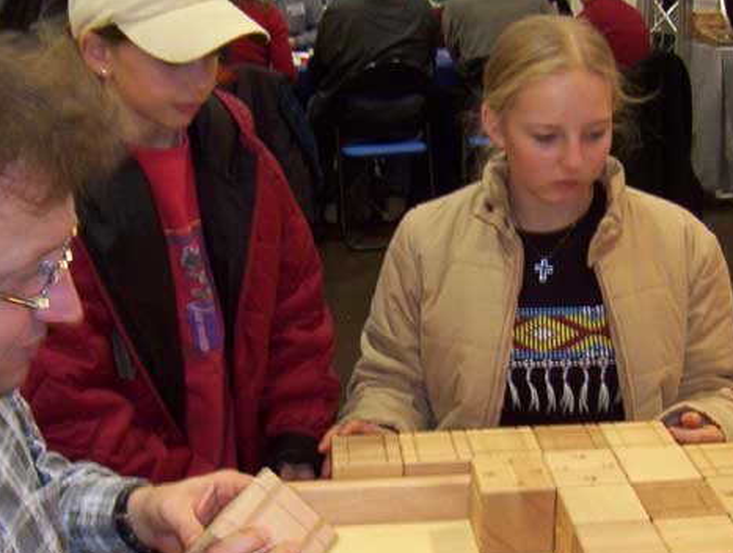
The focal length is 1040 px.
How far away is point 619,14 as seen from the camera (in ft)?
17.3

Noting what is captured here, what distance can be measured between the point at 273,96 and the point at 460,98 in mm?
1389

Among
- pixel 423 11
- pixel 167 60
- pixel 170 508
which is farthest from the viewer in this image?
pixel 423 11

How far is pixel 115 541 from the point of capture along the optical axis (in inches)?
50.0

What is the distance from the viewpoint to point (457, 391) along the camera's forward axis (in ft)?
5.95

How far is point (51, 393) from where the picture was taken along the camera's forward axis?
1.67 metres

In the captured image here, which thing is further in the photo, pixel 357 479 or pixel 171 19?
pixel 171 19

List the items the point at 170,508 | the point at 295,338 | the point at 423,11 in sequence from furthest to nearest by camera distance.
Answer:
the point at 423,11 → the point at 295,338 → the point at 170,508

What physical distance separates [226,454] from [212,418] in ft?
0.31

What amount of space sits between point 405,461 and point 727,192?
17.8ft

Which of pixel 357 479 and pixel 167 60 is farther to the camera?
pixel 167 60

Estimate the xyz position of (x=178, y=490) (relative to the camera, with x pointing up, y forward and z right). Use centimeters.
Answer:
(-26, 126, -23)

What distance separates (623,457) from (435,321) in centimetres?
67

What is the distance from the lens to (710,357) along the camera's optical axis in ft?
5.95

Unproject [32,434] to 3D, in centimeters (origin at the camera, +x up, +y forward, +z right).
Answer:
(-19, 128, -41)

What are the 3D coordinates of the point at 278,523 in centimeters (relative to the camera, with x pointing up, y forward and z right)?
(-24, 101, -9)

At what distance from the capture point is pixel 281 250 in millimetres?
1891

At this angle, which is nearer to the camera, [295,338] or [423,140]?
[295,338]

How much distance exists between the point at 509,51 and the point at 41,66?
1039mm

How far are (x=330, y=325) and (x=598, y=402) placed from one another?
1.79 ft

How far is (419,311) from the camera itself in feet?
6.23

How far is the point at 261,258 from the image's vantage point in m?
1.81

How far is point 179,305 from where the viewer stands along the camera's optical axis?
1737mm
